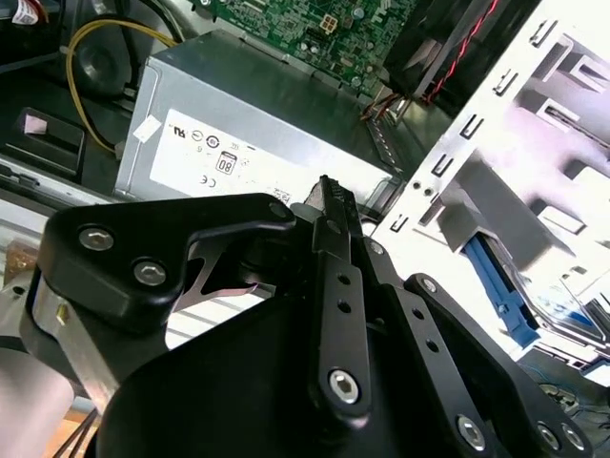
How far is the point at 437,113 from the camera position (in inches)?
8.83

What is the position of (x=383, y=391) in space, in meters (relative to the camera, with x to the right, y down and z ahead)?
(0.016, 0.033, 0.075)

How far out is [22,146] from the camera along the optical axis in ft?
0.641

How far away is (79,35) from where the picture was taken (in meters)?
0.257

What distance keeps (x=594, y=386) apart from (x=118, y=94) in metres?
2.356

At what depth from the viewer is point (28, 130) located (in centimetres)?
19.4

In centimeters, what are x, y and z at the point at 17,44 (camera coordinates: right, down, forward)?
(-19.6, -12.5, 25.6)

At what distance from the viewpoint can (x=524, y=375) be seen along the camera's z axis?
9.0 cm

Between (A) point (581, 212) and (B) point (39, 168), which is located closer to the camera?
(B) point (39, 168)

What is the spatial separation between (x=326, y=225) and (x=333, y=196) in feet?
0.089

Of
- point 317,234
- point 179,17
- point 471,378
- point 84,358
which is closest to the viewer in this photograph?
point 84,358

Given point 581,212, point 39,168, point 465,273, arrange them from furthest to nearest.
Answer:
point 465,273 > point 581,212 > point 39,168

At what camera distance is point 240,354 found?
7.0 centimetres

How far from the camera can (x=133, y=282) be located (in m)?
0.070

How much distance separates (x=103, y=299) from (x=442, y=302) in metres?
0.088

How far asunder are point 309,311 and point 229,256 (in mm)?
33

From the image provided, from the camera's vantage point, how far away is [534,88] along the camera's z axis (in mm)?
318

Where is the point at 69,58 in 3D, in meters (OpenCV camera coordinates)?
(-0.161, -0.116, 0.257)

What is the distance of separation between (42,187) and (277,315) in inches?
7.12

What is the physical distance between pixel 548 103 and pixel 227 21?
10.42 inches

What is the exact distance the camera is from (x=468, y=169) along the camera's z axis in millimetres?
361

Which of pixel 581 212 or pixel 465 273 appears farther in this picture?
pixel 465 273

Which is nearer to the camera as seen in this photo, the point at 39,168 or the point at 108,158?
the point at 39,168
